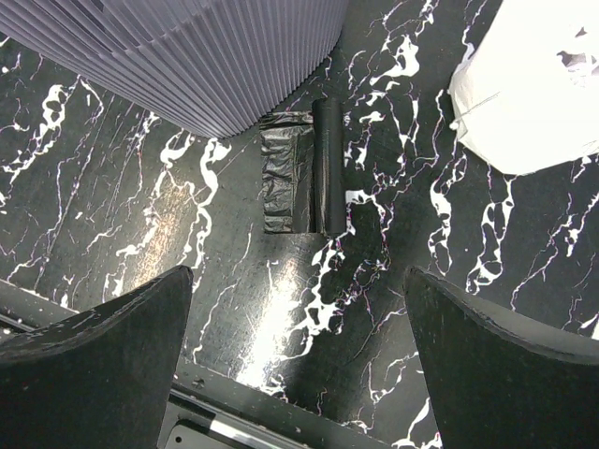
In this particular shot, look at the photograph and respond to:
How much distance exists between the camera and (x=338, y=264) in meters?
0.350

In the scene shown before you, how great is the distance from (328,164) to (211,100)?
122 mm

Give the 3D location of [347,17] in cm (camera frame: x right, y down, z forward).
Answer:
(4.3, -20.3, 35.0)

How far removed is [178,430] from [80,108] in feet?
1.080

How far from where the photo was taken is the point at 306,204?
1.151ft

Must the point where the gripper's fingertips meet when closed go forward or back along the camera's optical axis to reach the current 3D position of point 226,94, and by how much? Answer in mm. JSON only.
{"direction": "forward", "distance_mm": 96}

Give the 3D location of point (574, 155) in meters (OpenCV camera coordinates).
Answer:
(0.209, -0.056, 0.279)

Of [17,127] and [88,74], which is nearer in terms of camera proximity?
[88,74]

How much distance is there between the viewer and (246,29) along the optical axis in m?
0.189

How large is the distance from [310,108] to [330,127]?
42 mm

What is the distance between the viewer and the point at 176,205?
35.6 centimetres

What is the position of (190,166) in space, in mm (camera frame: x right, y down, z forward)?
(-110, -61, 356)

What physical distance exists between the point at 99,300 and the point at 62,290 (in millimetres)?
40

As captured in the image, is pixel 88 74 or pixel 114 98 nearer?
pixel 88 74

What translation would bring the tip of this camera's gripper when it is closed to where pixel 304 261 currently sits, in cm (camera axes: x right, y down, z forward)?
(0.3, 1.2, 20.3)

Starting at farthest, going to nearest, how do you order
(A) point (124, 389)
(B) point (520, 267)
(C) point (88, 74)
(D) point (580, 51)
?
(B) point (520, 267), (D) point (580, 51), (C) point (88, 74), (A) point (124, 389)

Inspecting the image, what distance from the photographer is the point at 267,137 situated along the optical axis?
13.88 inches

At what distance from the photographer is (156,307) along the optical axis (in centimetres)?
11.2

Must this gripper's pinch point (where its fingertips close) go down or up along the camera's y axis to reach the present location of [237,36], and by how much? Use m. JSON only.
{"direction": "up", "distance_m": 0.119}

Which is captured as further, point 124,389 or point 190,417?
point 190,417

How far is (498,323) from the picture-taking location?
0.087m

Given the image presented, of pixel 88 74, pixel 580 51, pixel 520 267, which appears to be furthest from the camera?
pixel 520 267

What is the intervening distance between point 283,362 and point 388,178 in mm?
204

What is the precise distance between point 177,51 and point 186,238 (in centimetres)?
21.5

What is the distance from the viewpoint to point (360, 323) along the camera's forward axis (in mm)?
350

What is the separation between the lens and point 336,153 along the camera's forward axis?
1.073 feet

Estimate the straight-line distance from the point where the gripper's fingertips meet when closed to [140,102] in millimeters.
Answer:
161
